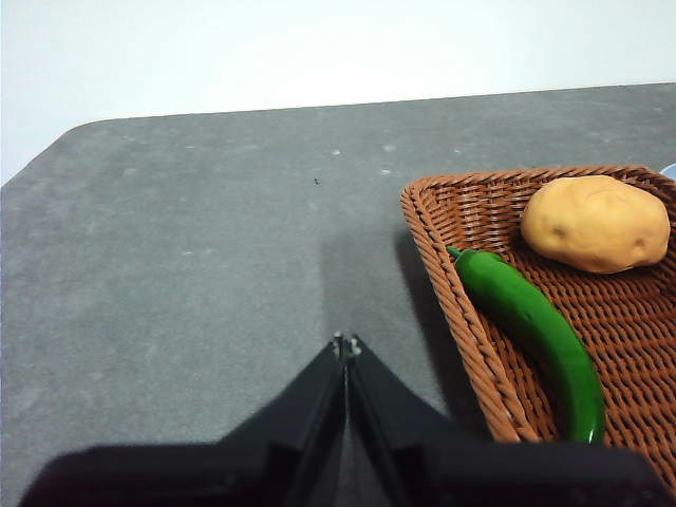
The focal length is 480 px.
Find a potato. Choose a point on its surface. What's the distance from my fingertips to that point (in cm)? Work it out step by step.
Where the fingertips would meet: at (345, 350), depth ≈ 13.3 cm
Potato: at (597, 224), depth ≈ 29.7 cm
Forward = object depth - fingertip depth = 29.7 - 13.3 = 16.4 cm
Right of the fingertips ≈ 15.5 cm
Down from the fingertips ≈ -4.5 cm
Straight-line distance = √(forward² + right² + down²) = √(16.4² + 15.5² + (-4.5)²) = 23.0 cm
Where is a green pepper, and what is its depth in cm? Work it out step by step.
Location: (499, 289)
Edge pixels: (479, 251), (603, 432)
Size in pixels = √((603 - 479)² + (432 - 251)²) = 219 px
True size ≈ 12.4 cm
Distance from the camera = focal length · true size / size in pixels = 480 · 12.4 / 219 = 27.2 cm
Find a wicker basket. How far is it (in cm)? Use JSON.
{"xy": [623, 312], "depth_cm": 29.6}
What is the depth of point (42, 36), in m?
0.64
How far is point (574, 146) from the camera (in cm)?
56.0
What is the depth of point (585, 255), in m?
0.30
